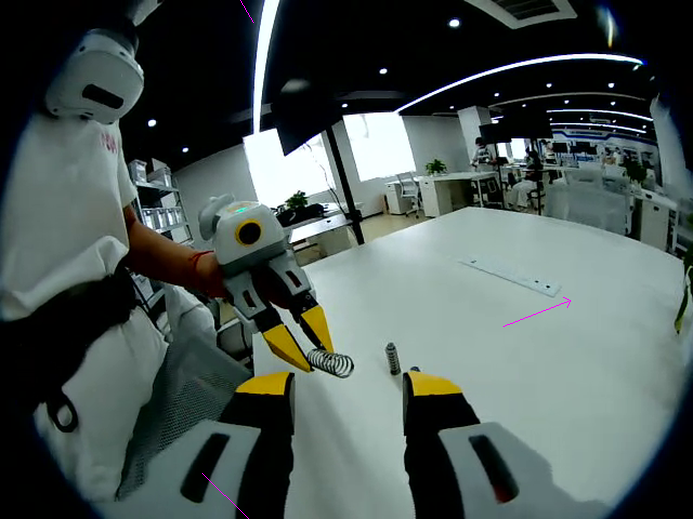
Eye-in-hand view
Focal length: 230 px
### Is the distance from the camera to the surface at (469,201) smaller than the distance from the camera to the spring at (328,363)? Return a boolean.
False

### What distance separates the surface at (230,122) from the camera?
It's roughly 3167 millimeters from the lens.

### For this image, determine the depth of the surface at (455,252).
646 millimeters.

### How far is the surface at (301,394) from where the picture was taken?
Roughly 314 millimeters.

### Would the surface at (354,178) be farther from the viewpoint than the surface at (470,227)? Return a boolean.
True

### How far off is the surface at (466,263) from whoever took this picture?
The surface at (466,263) sits about 564 millimeters away.

